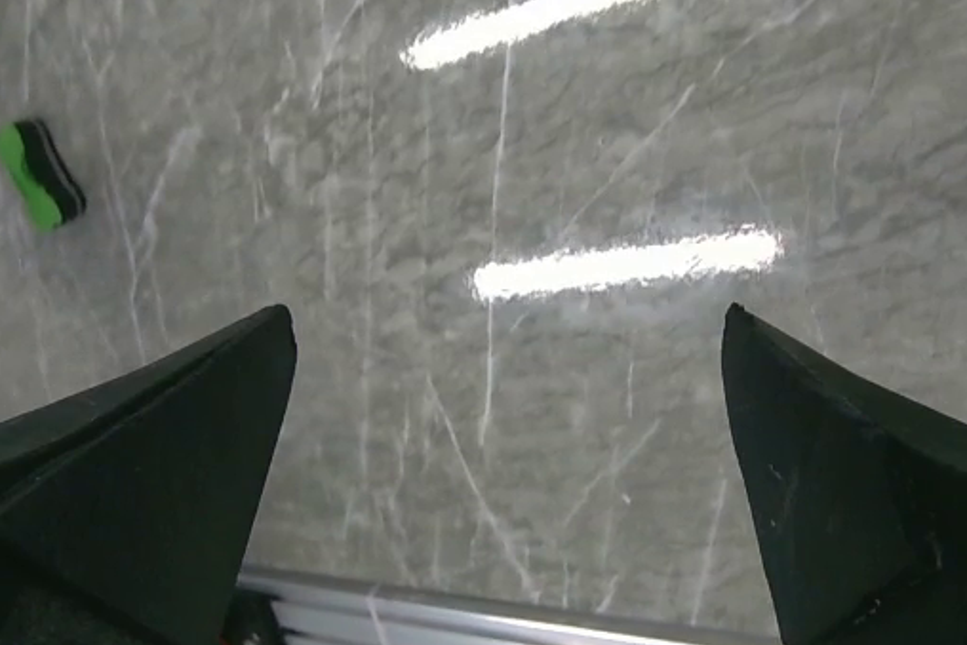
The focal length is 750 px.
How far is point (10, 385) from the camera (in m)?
0.64
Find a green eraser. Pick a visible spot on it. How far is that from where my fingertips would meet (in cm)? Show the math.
Where the fingertips would meet: at (503, 325), depth ~ 14.9 cm
Green eraser: at (23, 145), depth ~ 48.9 cm
Ahead = object depth - fingertip depth = 48.9 - 14.9 = 34.0 cm
Right of the fingertips ~ -33.0 cm
Down from the fingertips ~ -7.6 cm
Distance = sqrt(ahead**2 + right**2 + down**2) = sqrt(34.0**2 + (-33.0)**2 + (-7.6)**2) = 48.0 cm
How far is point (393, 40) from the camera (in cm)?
35.4
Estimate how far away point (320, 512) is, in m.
0.49
